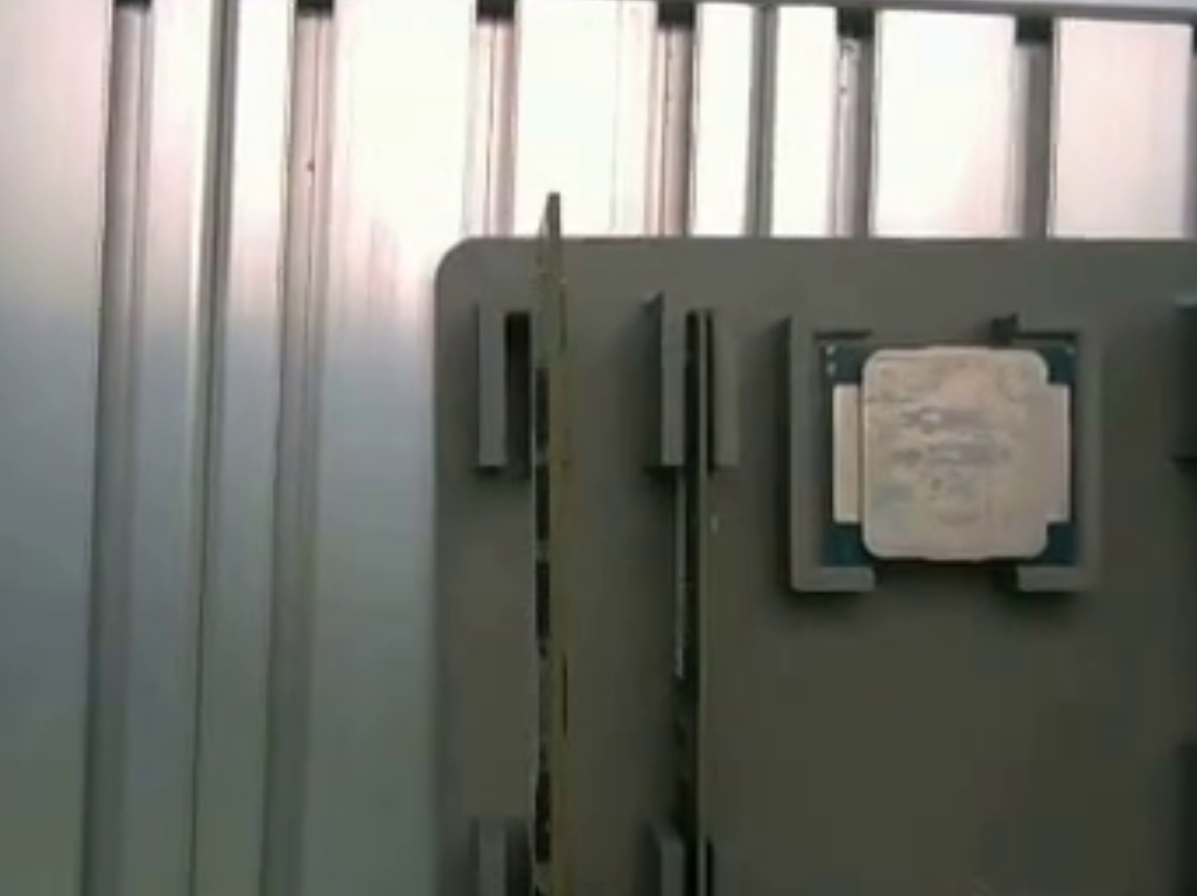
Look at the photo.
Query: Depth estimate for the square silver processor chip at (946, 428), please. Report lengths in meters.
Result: It's roughly 0.282 m from the lens.
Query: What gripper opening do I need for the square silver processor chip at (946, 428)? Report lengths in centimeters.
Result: 4.9 cm wide.
